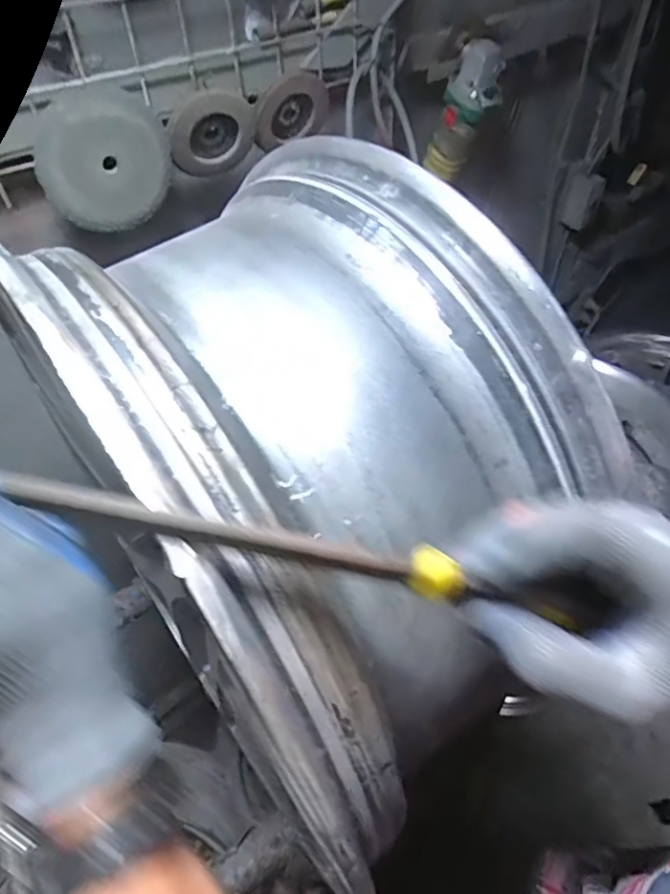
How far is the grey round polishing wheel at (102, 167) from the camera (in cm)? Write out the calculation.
Edge pixels: (102, 84), (102, 232)
True size ≈ 14.3 cm
Apparent size = 232 − 84 = 148 px
Focal length ≈ 570 px
Depth = focal length × true size / apparent size = 570 × 14.3 / 148 = 55.1 cm
